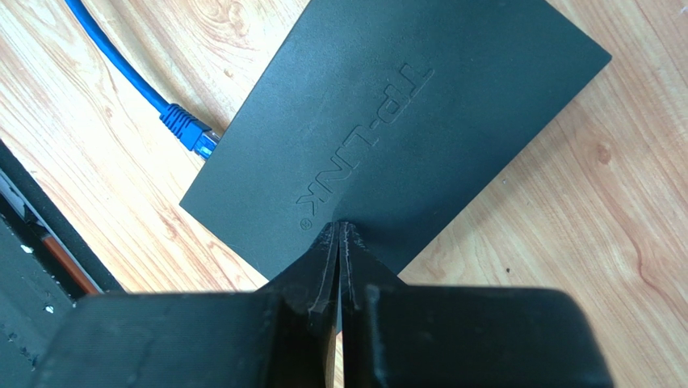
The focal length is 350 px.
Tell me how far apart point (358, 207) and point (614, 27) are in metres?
0.124

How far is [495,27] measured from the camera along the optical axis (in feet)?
0.402

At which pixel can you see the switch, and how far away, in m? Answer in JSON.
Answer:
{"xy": [420, 113], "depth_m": 0.135}

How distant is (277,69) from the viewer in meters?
0.140

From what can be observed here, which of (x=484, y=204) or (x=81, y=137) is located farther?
(x=81, y=137)

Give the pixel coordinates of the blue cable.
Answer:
(136, 79)

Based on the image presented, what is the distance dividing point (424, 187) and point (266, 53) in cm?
9.8

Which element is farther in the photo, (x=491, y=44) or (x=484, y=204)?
(x=484, y=204)

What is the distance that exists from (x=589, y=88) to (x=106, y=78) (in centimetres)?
23.4

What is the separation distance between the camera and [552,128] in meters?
0.149

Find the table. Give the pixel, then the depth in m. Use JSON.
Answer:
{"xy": [581, 242], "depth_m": 0.158}

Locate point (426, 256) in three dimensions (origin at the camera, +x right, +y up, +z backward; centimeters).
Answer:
(4.3, -3.3, -17.4)

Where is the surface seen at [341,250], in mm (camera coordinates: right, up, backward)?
(0, -19, -112)

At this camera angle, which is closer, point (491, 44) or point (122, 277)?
point (491, 44)

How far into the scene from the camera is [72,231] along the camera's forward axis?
9.04 inches

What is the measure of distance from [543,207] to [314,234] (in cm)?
10.5

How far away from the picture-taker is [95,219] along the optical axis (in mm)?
210

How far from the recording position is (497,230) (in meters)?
0.164

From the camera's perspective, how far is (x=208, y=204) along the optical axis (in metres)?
0.162

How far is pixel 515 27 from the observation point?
4.78 inches
